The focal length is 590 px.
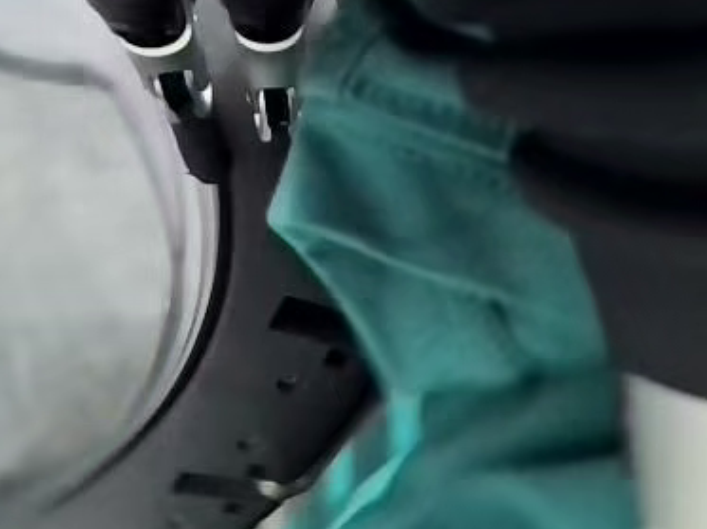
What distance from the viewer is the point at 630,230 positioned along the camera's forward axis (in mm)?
70

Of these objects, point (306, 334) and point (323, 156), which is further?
point (306, 334)

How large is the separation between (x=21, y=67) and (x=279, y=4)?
0.374 feet

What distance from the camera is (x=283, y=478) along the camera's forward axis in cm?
23.5

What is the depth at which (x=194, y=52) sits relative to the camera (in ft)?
0.412

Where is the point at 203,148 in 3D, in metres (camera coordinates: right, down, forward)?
(-0.042, -0.033, 0.166)

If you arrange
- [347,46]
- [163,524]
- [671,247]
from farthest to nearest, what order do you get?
[163,524] → [347,46] → [671,247]

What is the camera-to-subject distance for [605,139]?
6.5 cm

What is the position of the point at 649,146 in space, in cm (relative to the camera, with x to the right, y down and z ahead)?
(3.1, -1.2, 6.3)

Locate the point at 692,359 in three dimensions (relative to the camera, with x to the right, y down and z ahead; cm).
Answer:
(4.4, 1.2, 7.9)

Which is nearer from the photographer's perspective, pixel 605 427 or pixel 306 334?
pixel 605 427

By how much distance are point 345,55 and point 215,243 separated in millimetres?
86

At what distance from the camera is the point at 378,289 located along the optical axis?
5.51 inches

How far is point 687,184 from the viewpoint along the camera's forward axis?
0.065 meters

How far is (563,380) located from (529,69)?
9.6 centimetres

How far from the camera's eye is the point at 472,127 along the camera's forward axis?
0.122 m

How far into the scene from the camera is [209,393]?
8.59 inches

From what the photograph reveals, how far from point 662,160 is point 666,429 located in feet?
0.155

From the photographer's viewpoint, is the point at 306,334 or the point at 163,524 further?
the point at 163,524

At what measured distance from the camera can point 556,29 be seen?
61 mm

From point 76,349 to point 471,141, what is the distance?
16.2 cm

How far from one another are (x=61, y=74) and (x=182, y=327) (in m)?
0.088

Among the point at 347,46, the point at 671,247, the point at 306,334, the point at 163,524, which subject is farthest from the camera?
the point at 163,524
